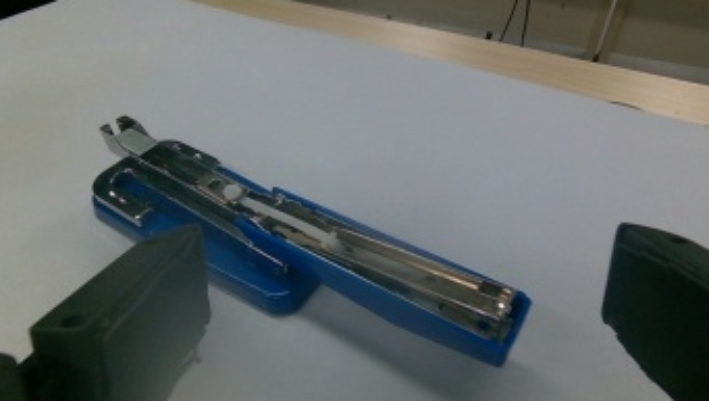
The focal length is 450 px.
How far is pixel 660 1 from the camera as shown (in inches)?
45.28

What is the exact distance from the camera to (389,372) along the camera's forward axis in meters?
0.165

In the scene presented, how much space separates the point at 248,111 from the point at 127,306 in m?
0.254

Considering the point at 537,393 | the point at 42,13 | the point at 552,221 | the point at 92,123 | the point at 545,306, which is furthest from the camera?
the point at 42,13

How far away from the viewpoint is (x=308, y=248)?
0.171 meters

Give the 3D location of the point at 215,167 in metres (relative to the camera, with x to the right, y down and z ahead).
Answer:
(-0.072, -0.017, 0.237)

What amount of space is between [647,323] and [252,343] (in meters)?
0.138

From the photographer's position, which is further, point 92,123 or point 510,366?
point 92,123

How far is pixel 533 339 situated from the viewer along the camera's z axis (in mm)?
171

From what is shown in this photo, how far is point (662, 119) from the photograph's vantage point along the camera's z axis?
27.8cm

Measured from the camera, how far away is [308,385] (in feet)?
0.535

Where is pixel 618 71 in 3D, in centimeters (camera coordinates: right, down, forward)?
(21.8, -10.6, 36.9)

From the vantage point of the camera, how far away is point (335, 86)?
32.5cm

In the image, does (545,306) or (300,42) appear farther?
(300,42)

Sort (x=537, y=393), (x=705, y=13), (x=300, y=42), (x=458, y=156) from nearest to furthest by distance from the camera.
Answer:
(x=537, y=393) < (x=458, y=156) < (x=300, y=42) < (x=705, y=13)

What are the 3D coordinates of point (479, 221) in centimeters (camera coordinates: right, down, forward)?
(6.1, 1.0, 22.0)

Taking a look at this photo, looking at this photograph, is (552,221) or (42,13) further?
(42,13)

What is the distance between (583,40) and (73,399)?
1488 millimetres

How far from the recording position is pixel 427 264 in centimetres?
15.5

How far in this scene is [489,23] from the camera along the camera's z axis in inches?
52.34

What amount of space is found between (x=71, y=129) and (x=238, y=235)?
0.181 meters

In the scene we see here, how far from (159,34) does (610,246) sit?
393 mm

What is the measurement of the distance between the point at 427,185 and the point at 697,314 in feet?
0.572
